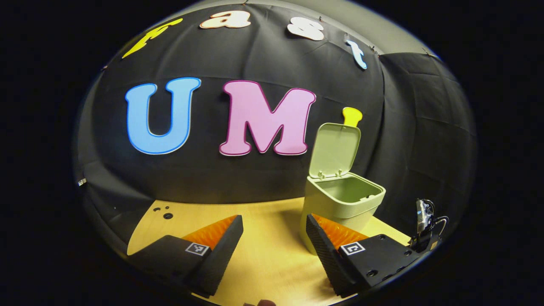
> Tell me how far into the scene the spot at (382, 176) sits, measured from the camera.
The depth of the spot at (382, 176) is 730 mm.
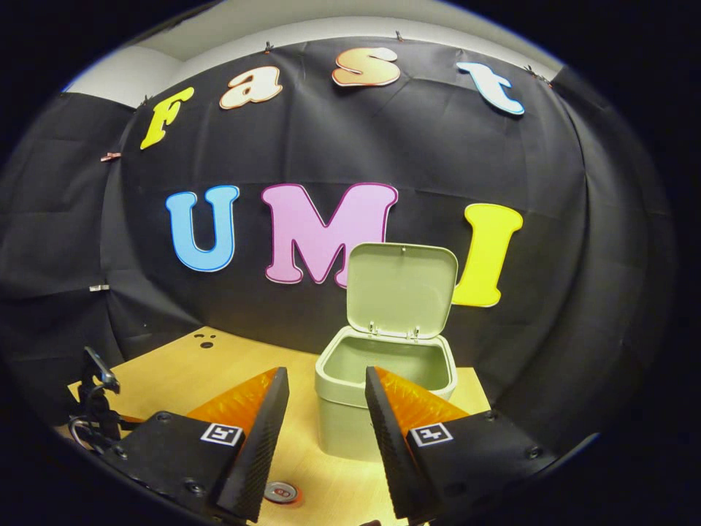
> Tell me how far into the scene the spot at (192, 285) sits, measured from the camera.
The depth of the spot at (192, 285) is 712 mm.
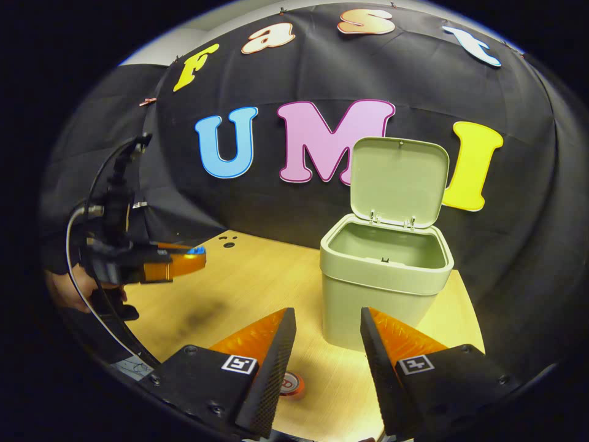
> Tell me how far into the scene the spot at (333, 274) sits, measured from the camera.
The depth of the spot at (333, 274) is 266 mm.
